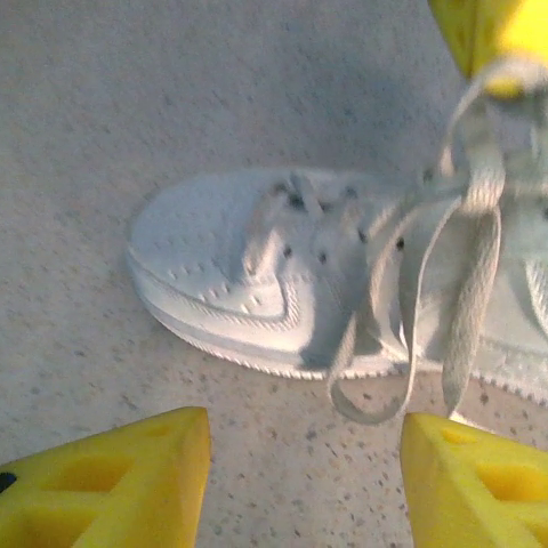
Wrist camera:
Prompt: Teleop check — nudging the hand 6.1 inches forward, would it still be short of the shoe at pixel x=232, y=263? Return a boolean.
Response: false

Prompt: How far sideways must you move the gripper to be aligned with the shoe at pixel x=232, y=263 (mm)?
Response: Something like 26 millimetres left.

